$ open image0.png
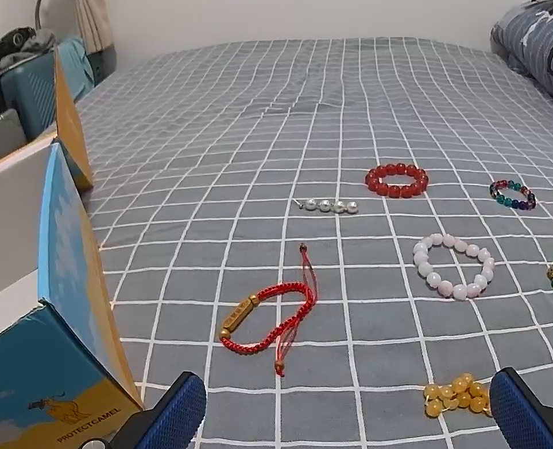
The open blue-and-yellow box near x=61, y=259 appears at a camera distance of 17.9 centimetres.
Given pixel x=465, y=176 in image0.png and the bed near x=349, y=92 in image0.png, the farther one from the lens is the bed near x=349, y=92 in image0.png.
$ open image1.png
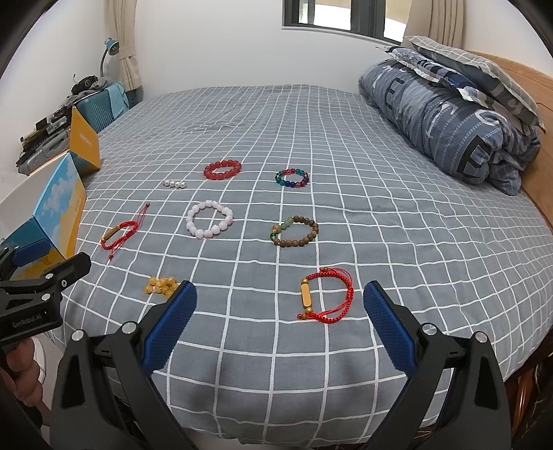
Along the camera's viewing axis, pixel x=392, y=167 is 45.8 centimetres out.
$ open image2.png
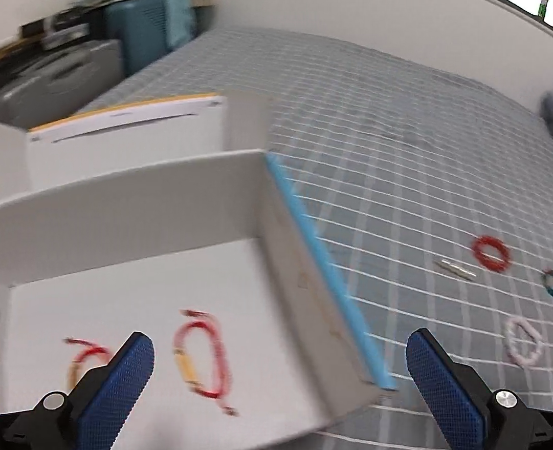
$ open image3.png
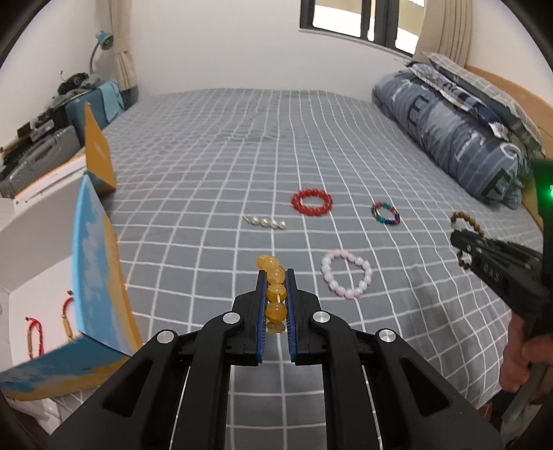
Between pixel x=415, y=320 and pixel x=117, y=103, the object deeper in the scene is pixel x=117, y=103.
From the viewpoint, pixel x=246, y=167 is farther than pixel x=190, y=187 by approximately 7.6 centimetres.
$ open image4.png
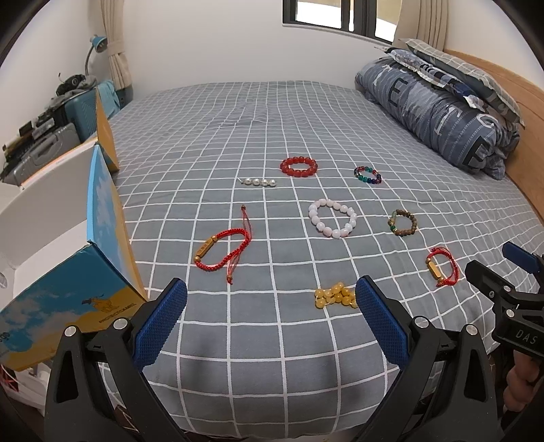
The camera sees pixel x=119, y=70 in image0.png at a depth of 120.9 centimetres.
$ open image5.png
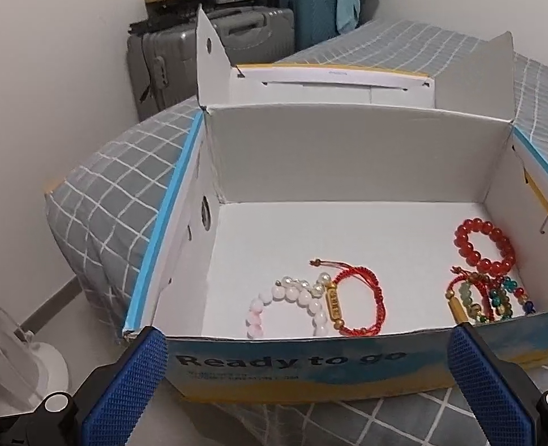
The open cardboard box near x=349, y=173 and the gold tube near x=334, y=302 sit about 14.6 centimetres from each other.
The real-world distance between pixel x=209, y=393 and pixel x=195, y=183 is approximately 16.4 centimetres.
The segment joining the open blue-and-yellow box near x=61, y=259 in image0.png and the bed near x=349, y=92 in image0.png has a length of 71.8 centimetres.
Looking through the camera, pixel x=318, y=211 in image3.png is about 35.2 centimetres away.
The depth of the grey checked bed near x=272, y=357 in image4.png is 16.2 centimetres.
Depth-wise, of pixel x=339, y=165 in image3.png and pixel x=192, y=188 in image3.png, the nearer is pixel x=192, y=188 in image3.png.
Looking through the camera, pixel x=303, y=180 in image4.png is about 36.5 centimetres away.
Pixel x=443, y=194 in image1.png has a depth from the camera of 36.5 centimetres.
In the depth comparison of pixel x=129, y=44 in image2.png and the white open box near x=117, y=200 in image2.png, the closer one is the white open box near x=117, y=200 in image2.png.
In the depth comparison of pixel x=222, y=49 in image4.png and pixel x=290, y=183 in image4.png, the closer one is pixel x=290, y=183 in image4.png.
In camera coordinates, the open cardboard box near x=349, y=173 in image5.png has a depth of 36.6 centimetres.
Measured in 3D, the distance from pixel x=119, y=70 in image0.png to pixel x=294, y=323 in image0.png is 135.7 centimetres.
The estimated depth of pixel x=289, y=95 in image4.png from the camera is 88.3 centimetres.
